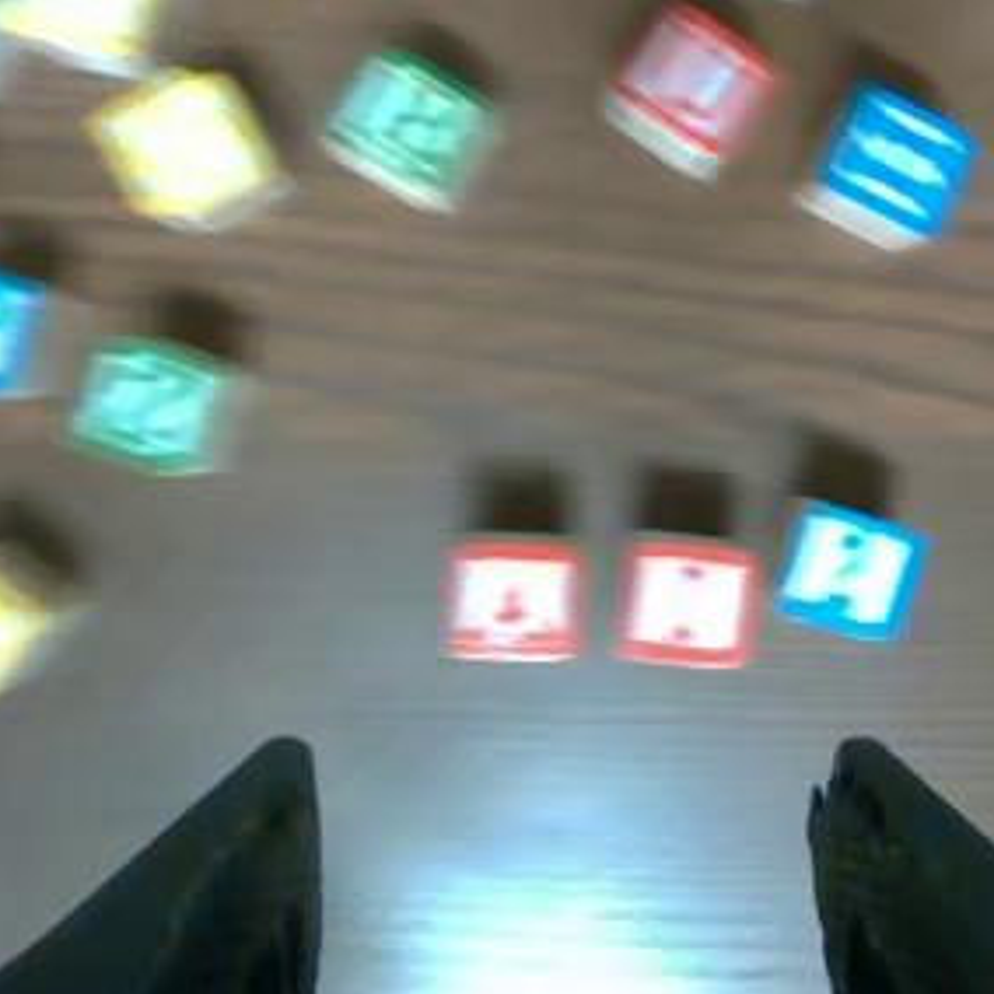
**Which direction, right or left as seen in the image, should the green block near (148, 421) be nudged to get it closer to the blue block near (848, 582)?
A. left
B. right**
B

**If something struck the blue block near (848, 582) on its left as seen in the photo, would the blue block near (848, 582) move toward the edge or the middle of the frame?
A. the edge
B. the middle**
A

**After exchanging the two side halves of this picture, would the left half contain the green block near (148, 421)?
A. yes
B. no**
B

